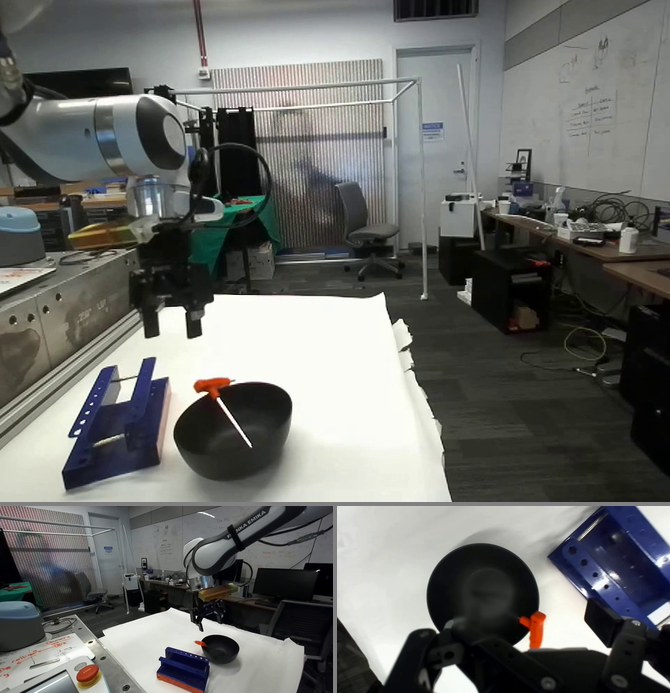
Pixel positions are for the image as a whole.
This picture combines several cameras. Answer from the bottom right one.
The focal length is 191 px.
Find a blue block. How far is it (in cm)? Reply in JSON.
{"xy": [617, 565], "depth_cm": 33.1}
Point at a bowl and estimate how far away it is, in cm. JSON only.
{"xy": [485, 584], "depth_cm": 37.3}
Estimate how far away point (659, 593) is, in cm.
32.3
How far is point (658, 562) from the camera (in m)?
0.287
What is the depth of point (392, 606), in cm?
41.4
